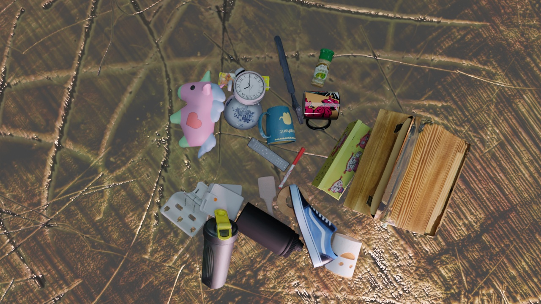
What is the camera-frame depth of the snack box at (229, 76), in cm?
114.2
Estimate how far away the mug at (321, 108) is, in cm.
112.9
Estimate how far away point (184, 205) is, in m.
1.084
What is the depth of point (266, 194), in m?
1.146
